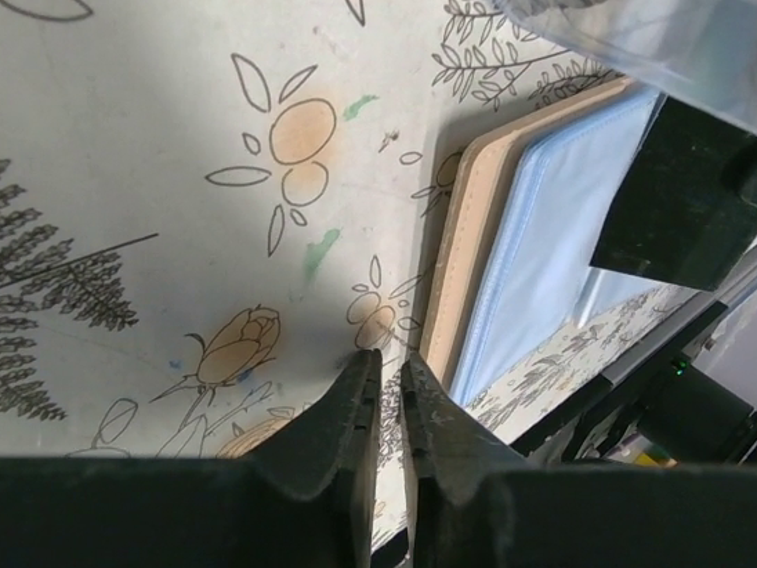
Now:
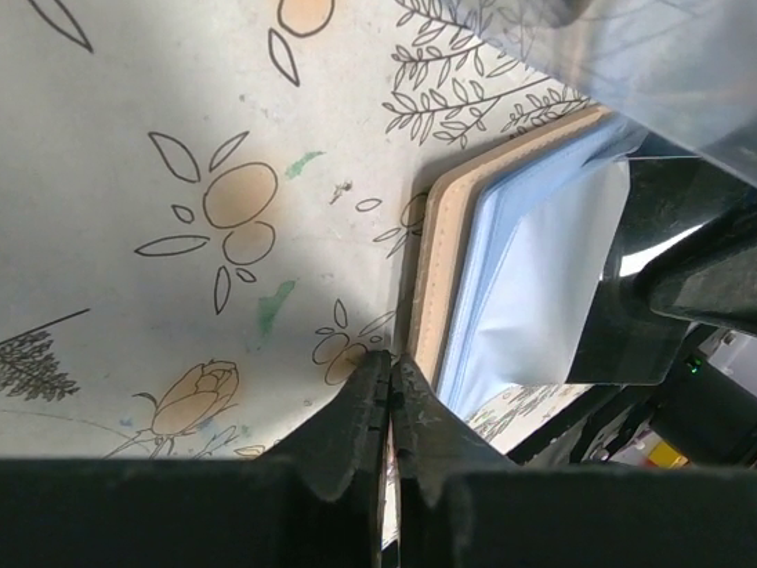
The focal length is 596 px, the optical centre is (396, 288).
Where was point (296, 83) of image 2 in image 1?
[362, 22]
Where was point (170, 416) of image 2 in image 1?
[215, 363]
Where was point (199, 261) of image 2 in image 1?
[259, 197]
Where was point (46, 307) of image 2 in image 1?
[120, 226]
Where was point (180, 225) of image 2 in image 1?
[247, 156]
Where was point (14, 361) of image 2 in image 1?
[85, 281]
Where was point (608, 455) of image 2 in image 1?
[599, 456]
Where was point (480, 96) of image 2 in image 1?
[514, 59]
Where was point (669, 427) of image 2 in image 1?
[656, 429]
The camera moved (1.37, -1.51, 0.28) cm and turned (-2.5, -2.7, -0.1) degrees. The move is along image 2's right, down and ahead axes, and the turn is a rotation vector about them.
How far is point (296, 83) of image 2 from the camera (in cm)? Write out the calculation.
Same point in image 1: (362, 22)
Lens distortion: small
With the camera's turn undone = (362, 22) rotated by (2.5, 2.7, 0.1) degrees = (390, -9)
Disparity in x = 390 - 296 = 94 px
Pixels from centre = 390 - 396 = -6 px
Depth = (focal length * move right - pixels from centre * move ahead) / disparity = (596 * 1.37 - (-6) * 0.28) / 94 = (816.52 - (-1.68)) / 94 = 818.2 / 94 = 8.7 cm
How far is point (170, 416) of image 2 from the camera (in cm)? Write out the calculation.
Same point in image 1: (215, 363)
Lens distortion: small
With the camera's turn undone = (215, 363) rotated by (2.5, 2.7, 0.1) degrees = (246, 336)
Disparity in y = 336 - 416 = -80 px
Pixels from centre = 336 - 288 = 48 px
Depth = (focal length * move down - pixels from centre * move ahead) / disparity = (596 * (-1.51) - 48 * 0.28) / (-80) = (-899.96 - 13.44) / (-80) = -913.4 / (-80) = 11.4 cm
